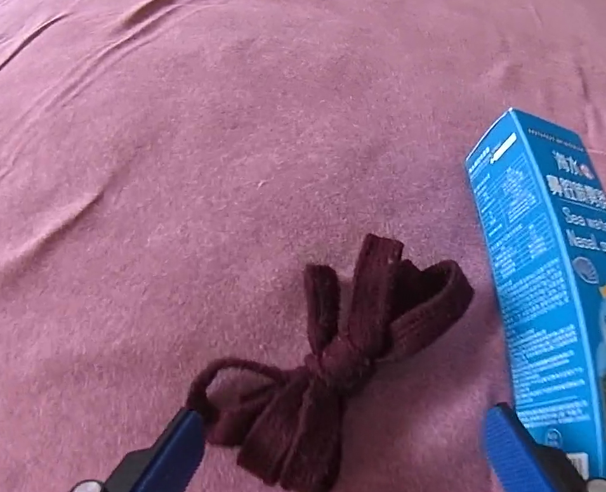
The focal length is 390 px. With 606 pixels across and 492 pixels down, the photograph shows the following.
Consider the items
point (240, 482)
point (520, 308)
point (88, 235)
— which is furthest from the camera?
point (88, 235)

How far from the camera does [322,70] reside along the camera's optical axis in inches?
8.74

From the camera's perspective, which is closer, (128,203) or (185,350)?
(185,350)

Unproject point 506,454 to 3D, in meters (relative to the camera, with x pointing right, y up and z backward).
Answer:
(0.055, -0.055, -0.084)

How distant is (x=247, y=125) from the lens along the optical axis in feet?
0.64

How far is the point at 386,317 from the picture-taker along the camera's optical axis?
0.422 feet

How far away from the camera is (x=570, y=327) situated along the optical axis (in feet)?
0.36

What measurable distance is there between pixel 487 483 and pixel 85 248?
19.7 centimetres

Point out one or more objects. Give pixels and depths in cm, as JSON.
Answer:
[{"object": "dark maroon knotted ribbon", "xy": [325, 369], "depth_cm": 12.6}, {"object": "blue nasal-spray box", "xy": [561, 298], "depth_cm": 11.6}]

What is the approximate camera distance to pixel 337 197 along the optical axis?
0.18m

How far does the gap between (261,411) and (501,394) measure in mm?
98

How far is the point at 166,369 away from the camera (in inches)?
5.30

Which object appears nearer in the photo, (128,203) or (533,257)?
(533,257)

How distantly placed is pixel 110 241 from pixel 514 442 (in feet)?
0.56

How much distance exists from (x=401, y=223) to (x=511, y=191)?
0.169 feet

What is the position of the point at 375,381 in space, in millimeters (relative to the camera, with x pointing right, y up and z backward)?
(27, -50, -137)

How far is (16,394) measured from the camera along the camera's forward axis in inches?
4.83

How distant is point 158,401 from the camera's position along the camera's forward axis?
0.423 feet
